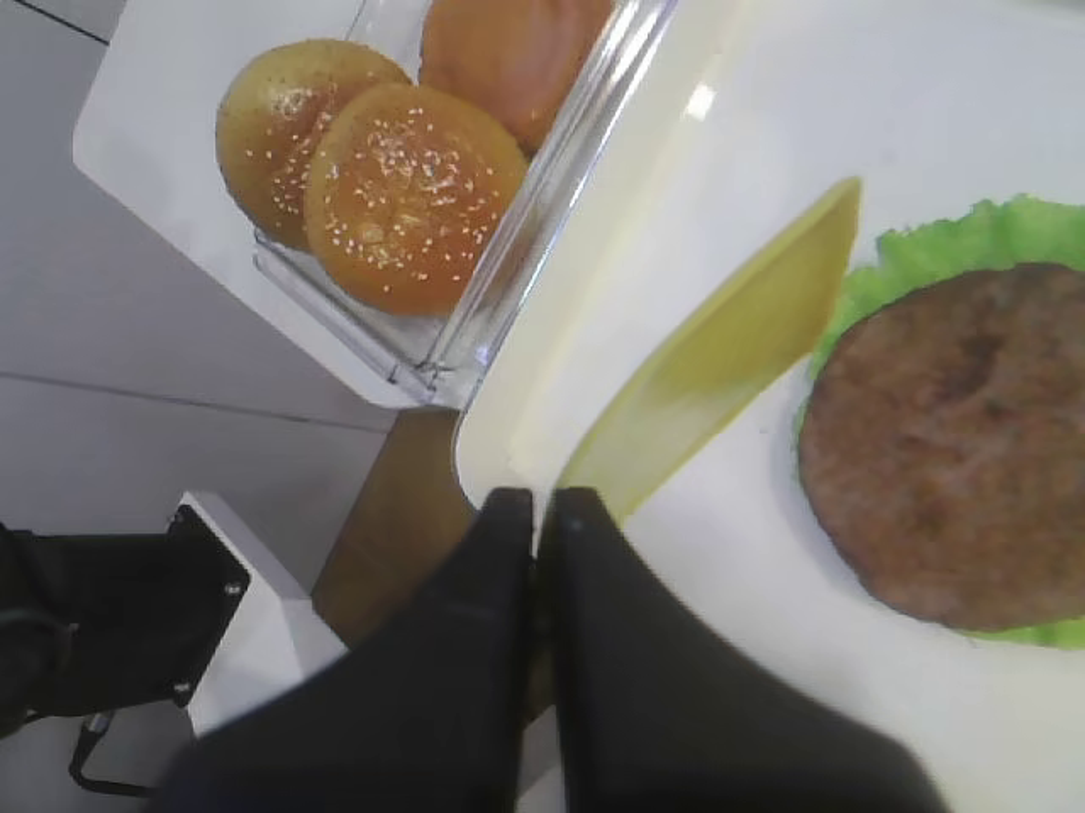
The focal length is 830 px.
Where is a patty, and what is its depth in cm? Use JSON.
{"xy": [943, 432], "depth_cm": 21.1}
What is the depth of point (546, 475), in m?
0.327
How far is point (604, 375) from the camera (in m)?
0.319
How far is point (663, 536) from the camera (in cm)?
29.3
